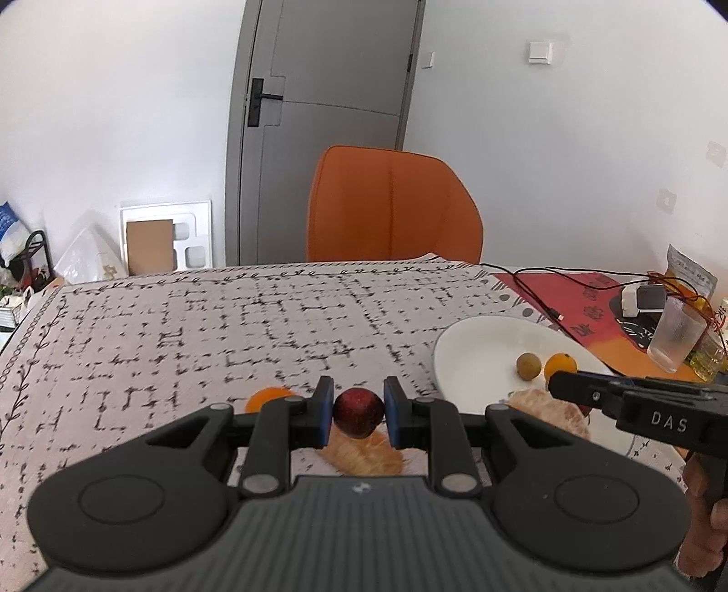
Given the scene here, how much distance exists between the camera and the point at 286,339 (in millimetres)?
321

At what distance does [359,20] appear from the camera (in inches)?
47.75

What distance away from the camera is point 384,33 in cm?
128.7

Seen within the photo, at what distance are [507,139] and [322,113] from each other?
34.18 inches

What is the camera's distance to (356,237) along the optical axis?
28.54 inches

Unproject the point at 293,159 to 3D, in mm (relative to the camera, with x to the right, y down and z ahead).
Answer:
(-322, -684, 1484)

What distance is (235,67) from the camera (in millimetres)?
1150

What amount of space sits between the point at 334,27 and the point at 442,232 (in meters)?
1.221

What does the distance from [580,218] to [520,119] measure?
1.367 ft

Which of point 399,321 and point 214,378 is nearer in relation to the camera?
point 214,378

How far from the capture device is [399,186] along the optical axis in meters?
0.793

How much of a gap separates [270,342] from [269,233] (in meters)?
1.414

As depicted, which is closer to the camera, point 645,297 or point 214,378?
point 214,378

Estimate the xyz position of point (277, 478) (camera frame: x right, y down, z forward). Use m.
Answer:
(-0.017, 0.035, 0.061)

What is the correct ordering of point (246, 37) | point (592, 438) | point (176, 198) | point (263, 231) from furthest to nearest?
point (263, 231) > point (176, 198) > point (246, 37) > point (592, 438)

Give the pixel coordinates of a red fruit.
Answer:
[358, 412]

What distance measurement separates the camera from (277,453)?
7.0 centimetres

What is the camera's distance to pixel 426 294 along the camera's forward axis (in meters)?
0.435
